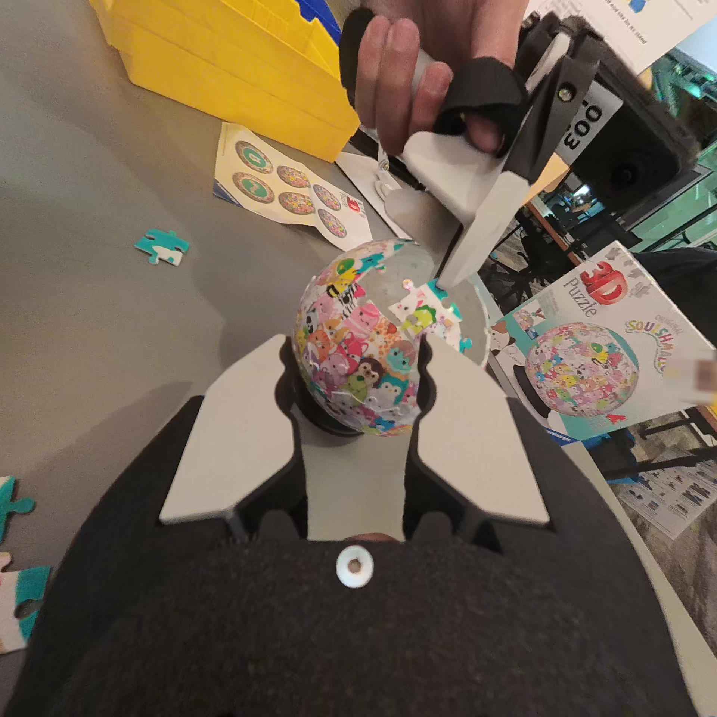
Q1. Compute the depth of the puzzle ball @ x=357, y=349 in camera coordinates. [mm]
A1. 150 mm

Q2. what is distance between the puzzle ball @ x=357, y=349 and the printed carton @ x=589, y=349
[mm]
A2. 361 mm

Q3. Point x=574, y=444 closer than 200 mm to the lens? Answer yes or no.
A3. No

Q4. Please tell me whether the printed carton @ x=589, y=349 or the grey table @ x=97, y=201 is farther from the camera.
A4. The printed carton

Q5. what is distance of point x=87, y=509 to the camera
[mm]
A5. 135 mm

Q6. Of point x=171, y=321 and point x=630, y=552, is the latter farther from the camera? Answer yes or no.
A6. No

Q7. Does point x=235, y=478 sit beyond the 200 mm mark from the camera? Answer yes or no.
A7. No

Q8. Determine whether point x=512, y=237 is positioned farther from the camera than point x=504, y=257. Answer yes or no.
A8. Yes

